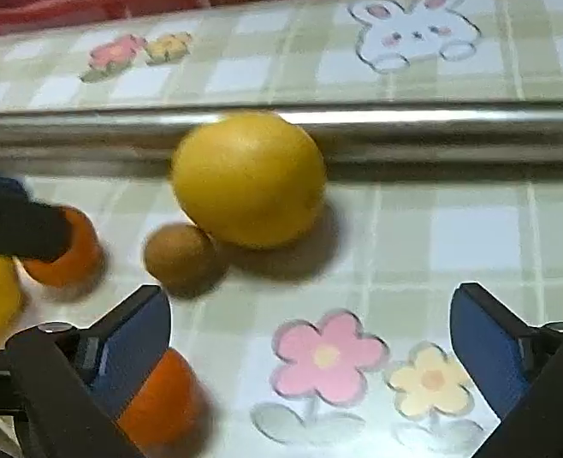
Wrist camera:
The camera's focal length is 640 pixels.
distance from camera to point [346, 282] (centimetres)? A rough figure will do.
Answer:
Roughly 25 centimetres.
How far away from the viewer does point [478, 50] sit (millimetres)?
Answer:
Roughly 326 millimetres.
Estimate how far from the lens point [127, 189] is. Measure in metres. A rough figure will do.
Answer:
Roughly 0.32 metres.
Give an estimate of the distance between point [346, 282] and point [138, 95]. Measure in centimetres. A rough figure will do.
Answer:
Roughly 20 centimetres.
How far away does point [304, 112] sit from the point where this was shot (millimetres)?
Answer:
Roughly 279 millimetres.
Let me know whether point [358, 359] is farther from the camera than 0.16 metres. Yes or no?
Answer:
Yes.
